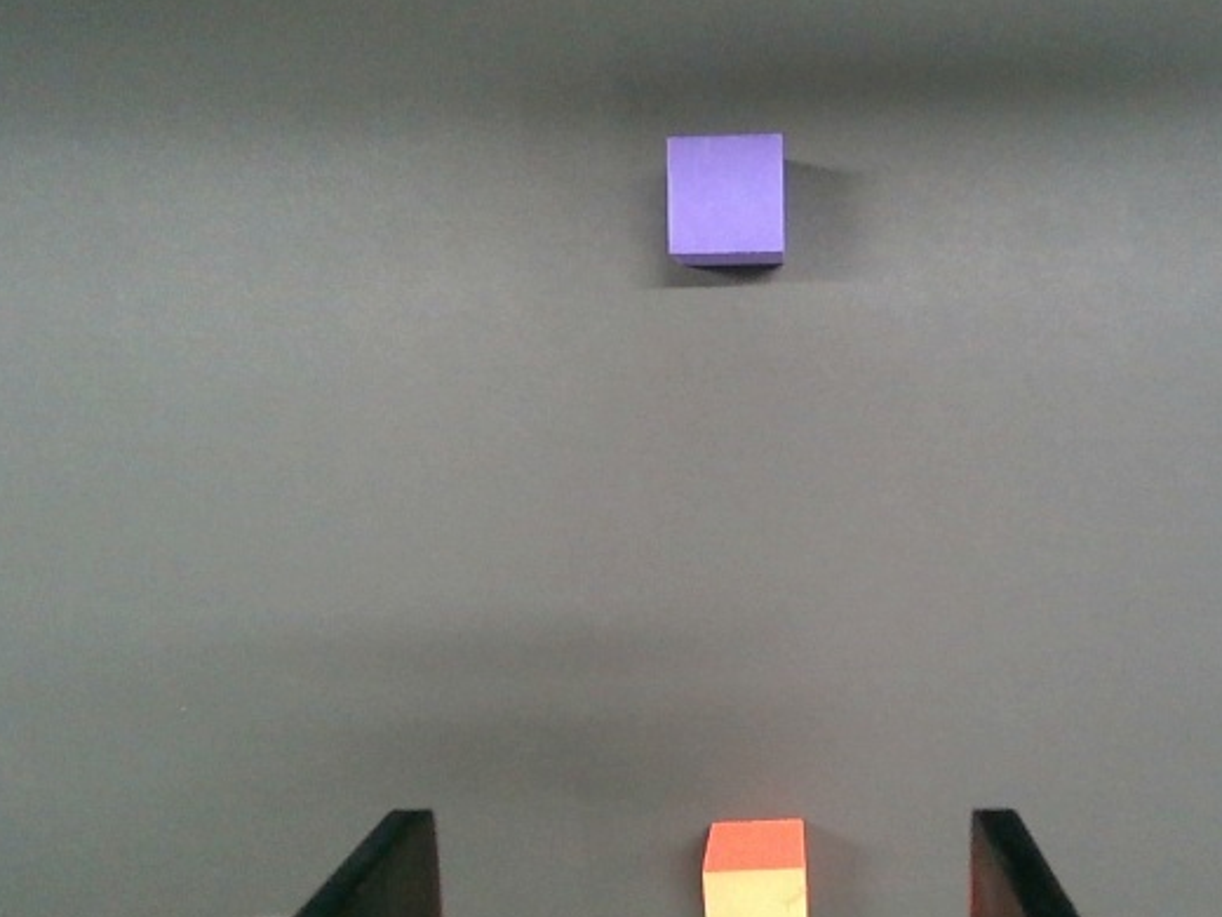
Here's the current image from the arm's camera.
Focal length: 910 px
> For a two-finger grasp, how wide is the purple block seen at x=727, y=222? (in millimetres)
61 mm.
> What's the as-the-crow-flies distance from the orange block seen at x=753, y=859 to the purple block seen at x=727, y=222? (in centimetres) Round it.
37 cm.
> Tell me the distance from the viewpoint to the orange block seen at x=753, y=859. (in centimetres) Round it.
55 cm.
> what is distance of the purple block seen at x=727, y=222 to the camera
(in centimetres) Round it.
48 cm.
